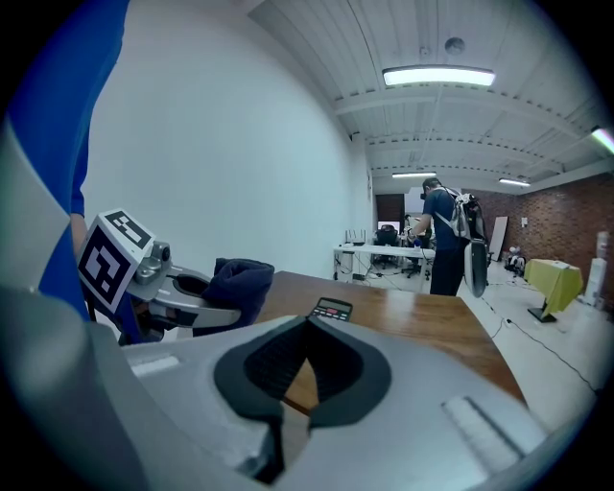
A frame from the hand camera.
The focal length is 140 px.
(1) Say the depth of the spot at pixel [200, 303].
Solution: 0.128 m
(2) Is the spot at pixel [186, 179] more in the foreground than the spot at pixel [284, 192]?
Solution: Yes
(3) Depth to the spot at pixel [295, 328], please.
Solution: 0.088 m
